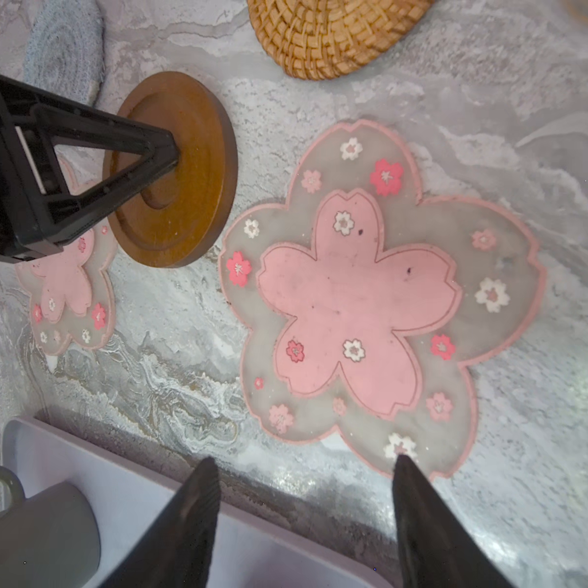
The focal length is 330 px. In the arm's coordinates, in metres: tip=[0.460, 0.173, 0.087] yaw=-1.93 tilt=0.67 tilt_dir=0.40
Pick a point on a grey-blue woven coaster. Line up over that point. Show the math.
Grey-blue woven coaster: pixel (64, 45)
Where the gripper would land: (368, 402)
Offset right in the picture ~ -0.232 m
Offset up in the picture ~ 0.223 m
Picture right, in the arm's axes = (cos(yaw), sin(yaw)) = (cos(-1.93), sin(-1.93)) = (-0.352, -0.936)
Picture up, in the arm's axes = (-sin(yaw), cos(yaw)) = (0.936, -0.352)
Move = offset right * picture right + offset up * picture up = -0.232 * (-0.352, -0.936) + 0.223 * (0.936, -0.352) = (0.290, 0.139) m
Goal = tip + move = (0.460, 0.173) + (0.290, 0.139) = (0.750, 0.312) m
Length of the move = sqrt(0.290**2 + 0.139**2) = 0.322 m
Lined up before moving (within 0.02 m)? 0.322 >= 0.02, so no
